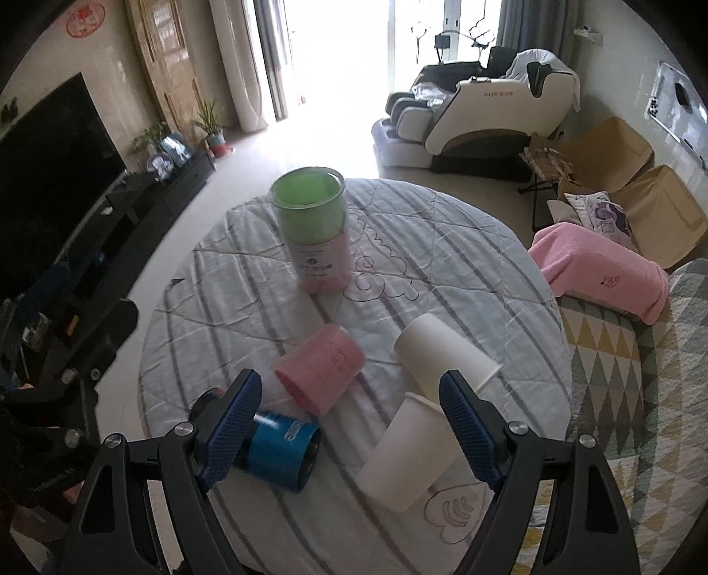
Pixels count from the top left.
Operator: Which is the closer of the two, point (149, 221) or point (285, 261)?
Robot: Point (285, 261).
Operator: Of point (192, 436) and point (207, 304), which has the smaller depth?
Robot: Point (192, 436).
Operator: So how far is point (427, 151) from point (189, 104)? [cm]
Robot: About 185.5cm.
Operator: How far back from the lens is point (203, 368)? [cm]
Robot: About 27.1cm.
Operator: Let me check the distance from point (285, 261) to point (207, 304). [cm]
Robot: About 11.5cm.
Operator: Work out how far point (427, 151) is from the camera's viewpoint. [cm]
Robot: About 146.3cm.
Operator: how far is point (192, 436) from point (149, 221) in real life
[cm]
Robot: About 171.6cm.
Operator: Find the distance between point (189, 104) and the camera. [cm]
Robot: About 144.0cm.
